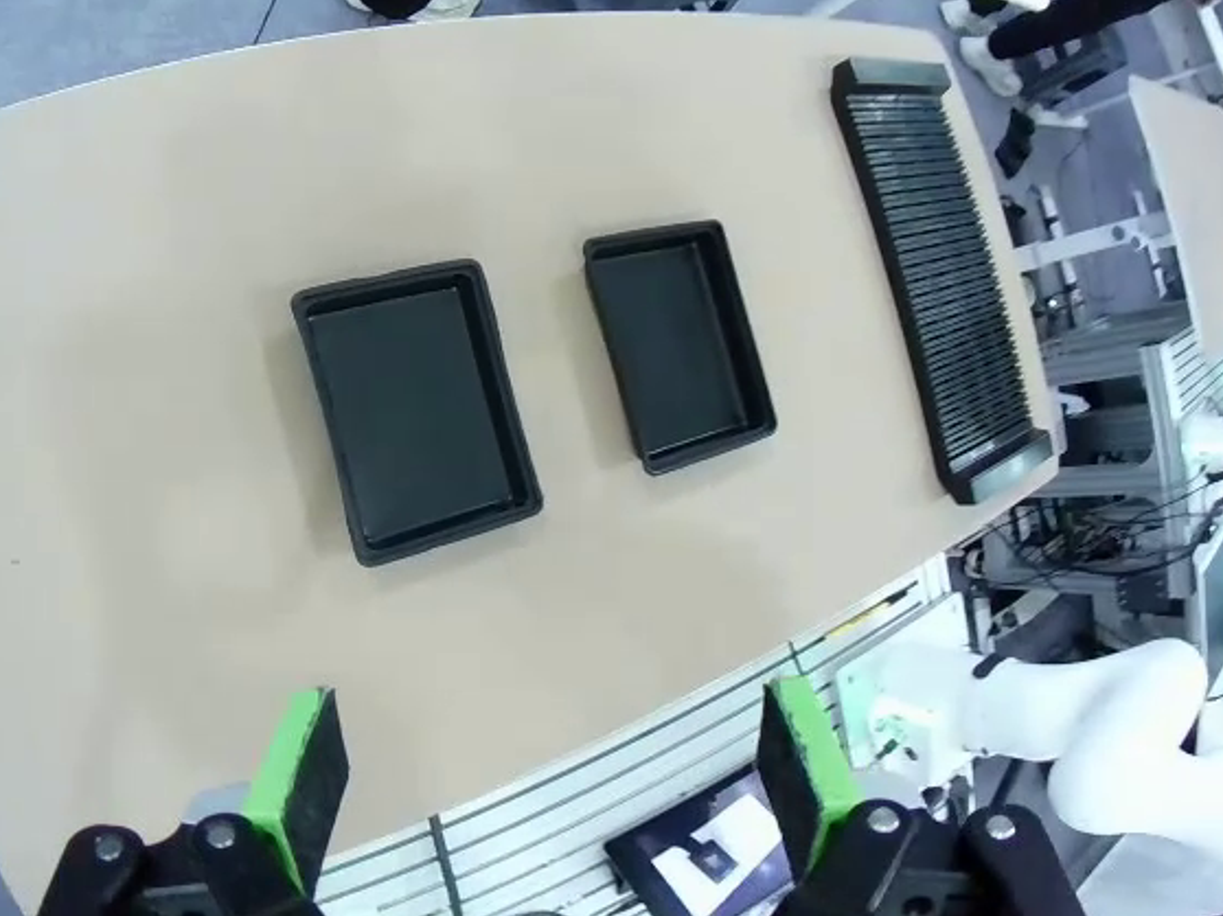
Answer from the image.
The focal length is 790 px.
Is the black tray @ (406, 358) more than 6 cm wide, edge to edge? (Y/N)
Y.
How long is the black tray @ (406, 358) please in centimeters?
18.8 cm.
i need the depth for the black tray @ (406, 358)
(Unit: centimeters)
55.8 cm.
